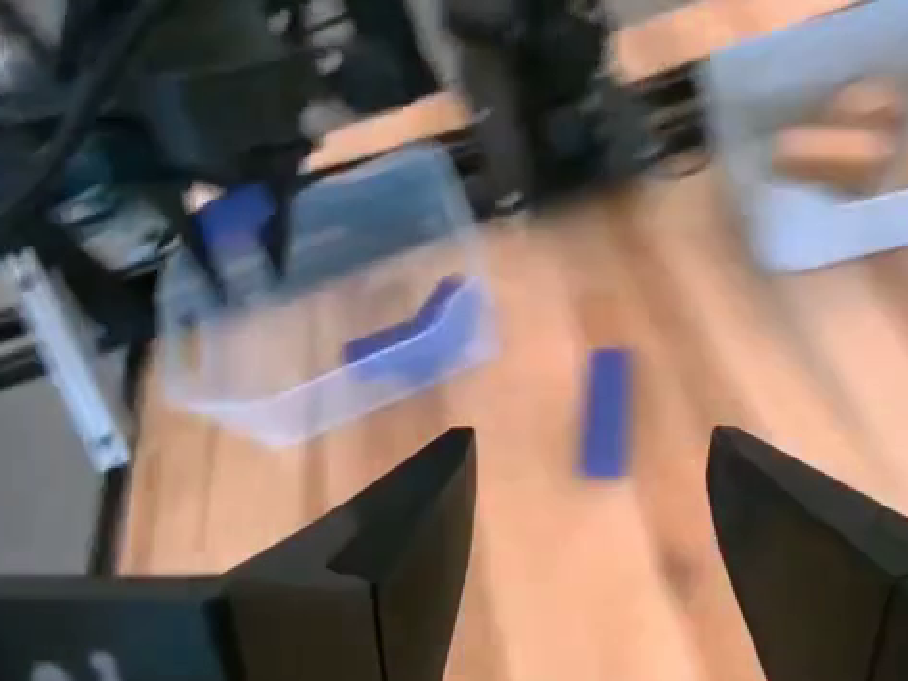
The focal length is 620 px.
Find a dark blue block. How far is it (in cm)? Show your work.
Location: (609, 386)
Edges: (606, 350), (606, 476)
Apparent size = 476 − 350 = 126 px
Real size ≈ 7.6 cm
Depth = focal length × real size ÷ apparent size = 620 × 7.6 ÷ 126 = 37.4 cm
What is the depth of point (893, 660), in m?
0.059
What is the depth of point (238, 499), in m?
0.393
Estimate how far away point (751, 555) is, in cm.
8.8
